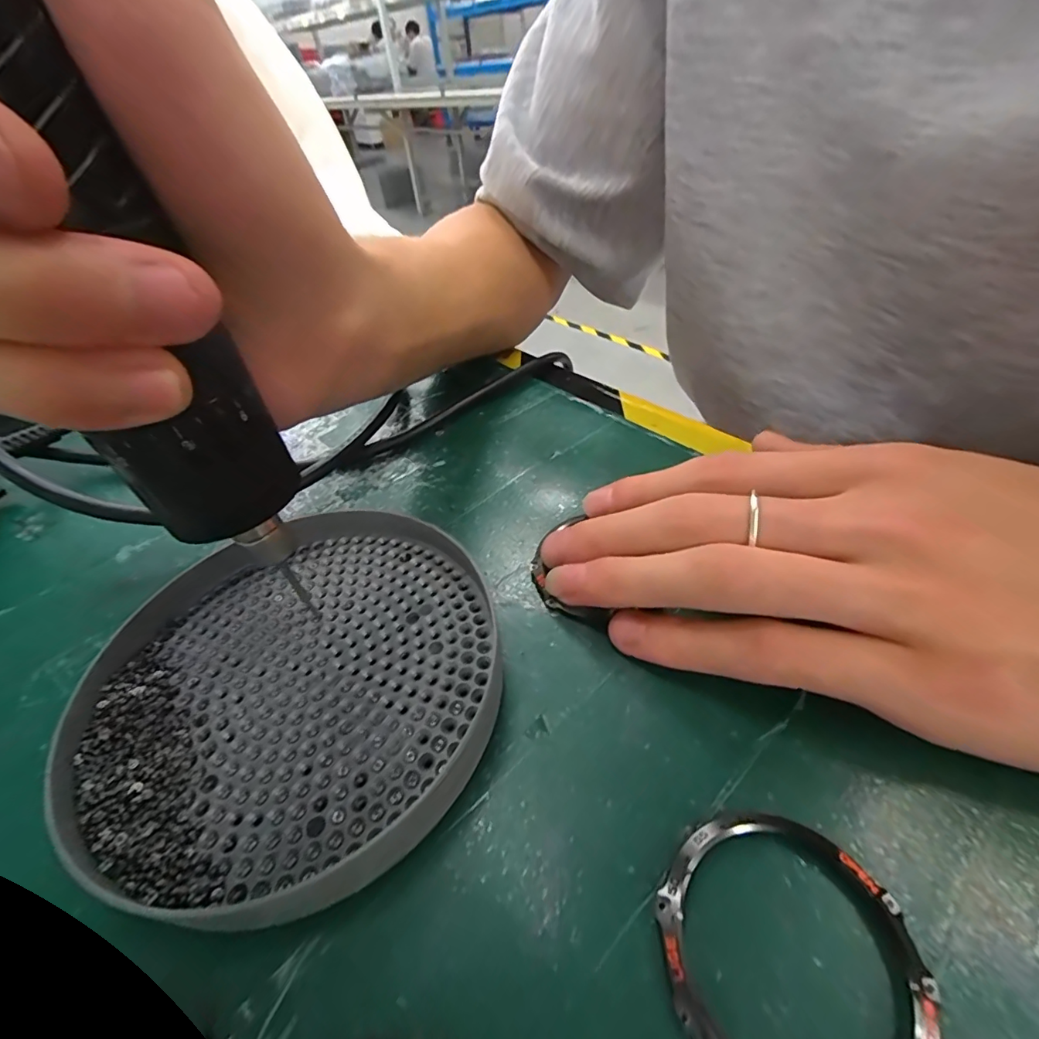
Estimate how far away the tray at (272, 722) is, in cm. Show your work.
Endpoints: (59, 722), (496, 722)
Physical size ≈ 12.8 cm
Size in the image = 496 − 59 = 437 px
Focal length ≈ 490 px
Depth = focal length × physical size / size in the image = 490 × 12.8 / 437 = 14.4 cm
